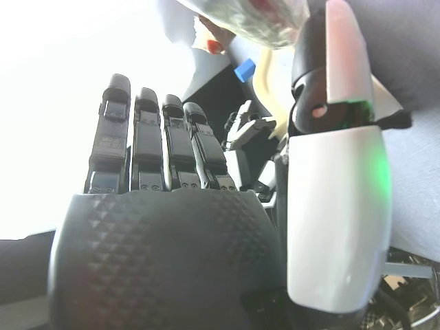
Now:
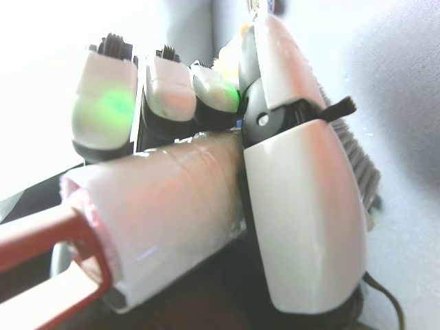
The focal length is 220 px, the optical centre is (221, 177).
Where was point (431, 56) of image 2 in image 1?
out of view
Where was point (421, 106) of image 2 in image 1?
out of view
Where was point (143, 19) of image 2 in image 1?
[129, 11]
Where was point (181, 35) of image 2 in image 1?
[169, 10]
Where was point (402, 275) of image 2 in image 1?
[425, 188]
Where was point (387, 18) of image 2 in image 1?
out of view
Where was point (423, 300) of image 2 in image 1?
out of view
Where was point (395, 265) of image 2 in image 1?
[415, 179]
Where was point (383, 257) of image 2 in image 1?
[403, 173]
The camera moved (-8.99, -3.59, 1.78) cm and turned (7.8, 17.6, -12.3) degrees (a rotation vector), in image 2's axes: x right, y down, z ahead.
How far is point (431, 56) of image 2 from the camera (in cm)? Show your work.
Same point in image 1: out of view, so can't triangulate
Estimated depth ≈ 12.8 cm
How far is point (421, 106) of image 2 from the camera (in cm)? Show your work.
Same point in image 1: out of view, so can't triangulate
Estimated depth ≈ 14.9 cm
